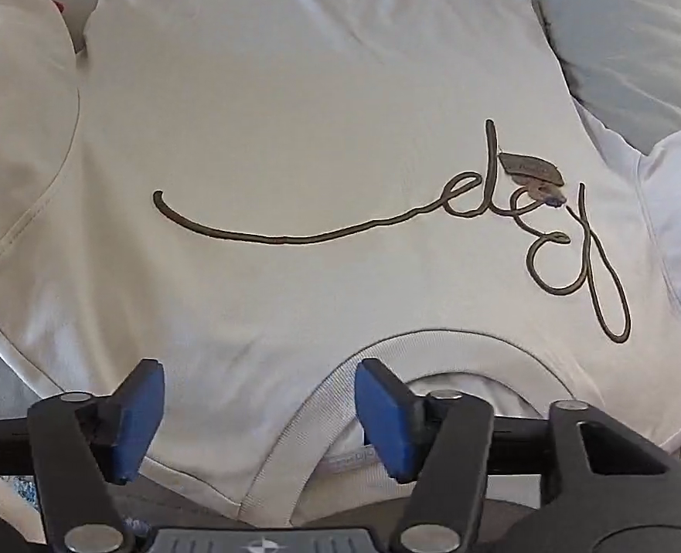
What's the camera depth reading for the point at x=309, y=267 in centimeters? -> 25.4 cm.
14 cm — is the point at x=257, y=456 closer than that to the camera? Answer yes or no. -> No.
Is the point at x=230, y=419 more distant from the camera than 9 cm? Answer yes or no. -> Yes.
